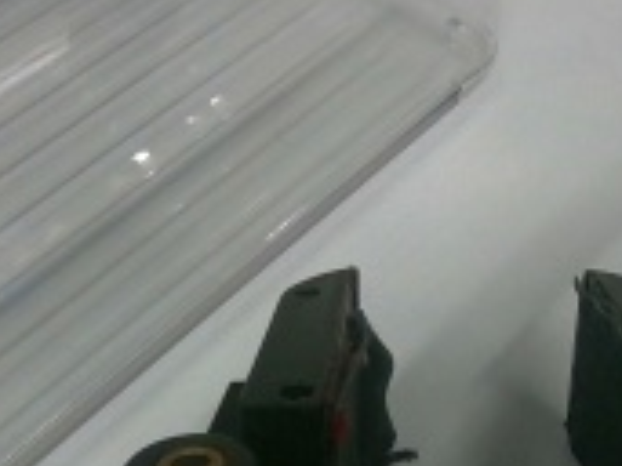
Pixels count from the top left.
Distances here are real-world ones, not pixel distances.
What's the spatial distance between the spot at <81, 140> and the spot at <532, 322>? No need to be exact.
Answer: about 88 mm
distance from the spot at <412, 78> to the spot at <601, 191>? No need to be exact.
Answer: about 41 mm
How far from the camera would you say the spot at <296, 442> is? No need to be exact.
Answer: about 68 mm
